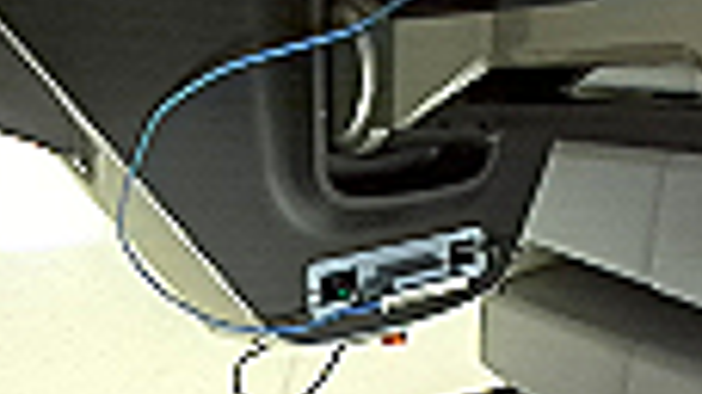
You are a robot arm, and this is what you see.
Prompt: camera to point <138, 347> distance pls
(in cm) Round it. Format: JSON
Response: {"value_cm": 76}

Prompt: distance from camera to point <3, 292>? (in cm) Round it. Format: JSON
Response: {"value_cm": 67}

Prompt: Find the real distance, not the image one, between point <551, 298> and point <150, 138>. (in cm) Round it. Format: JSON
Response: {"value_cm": 89}

